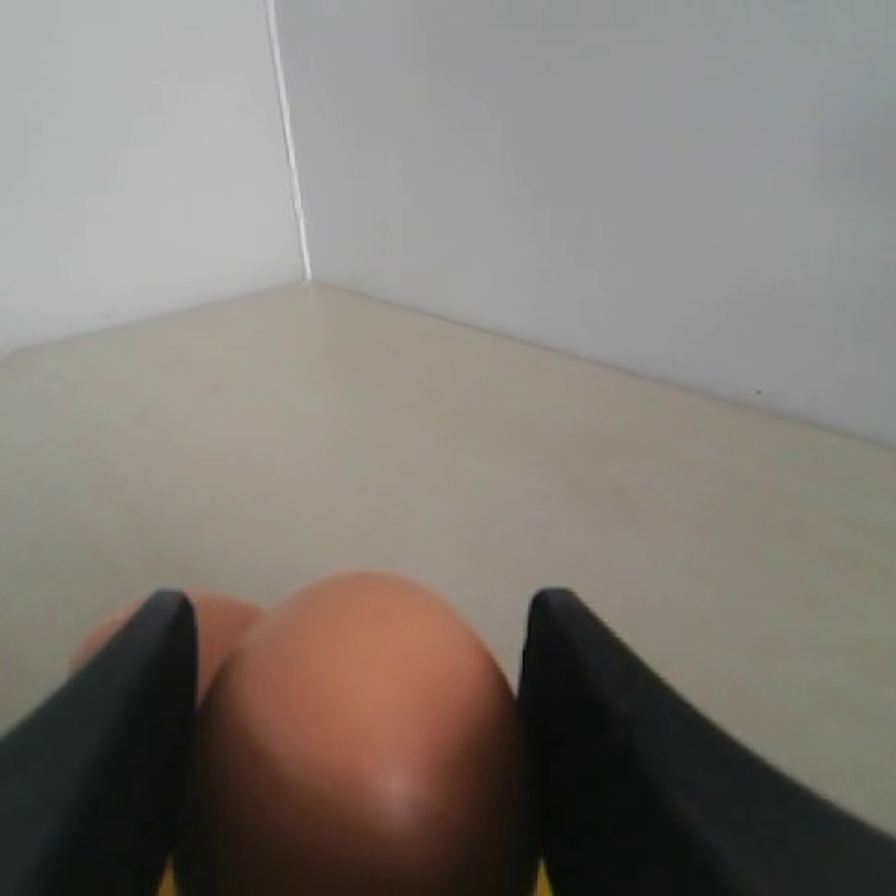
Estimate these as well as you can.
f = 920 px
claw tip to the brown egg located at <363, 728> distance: 1.1 inches
